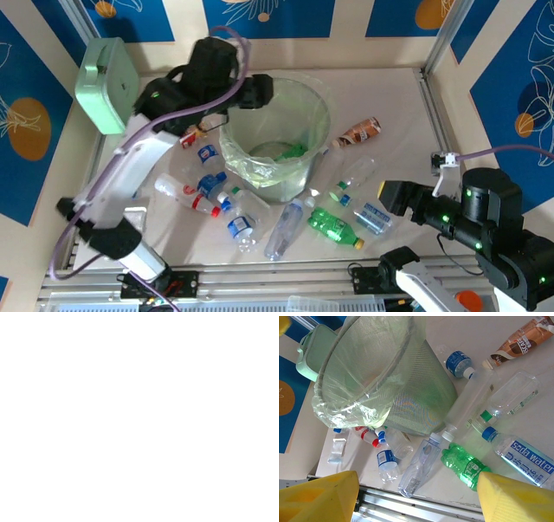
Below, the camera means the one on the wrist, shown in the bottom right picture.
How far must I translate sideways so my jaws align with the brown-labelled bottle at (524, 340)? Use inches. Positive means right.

9.8

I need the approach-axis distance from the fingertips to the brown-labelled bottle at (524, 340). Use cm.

36.7

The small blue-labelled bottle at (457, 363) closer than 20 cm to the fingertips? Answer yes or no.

no

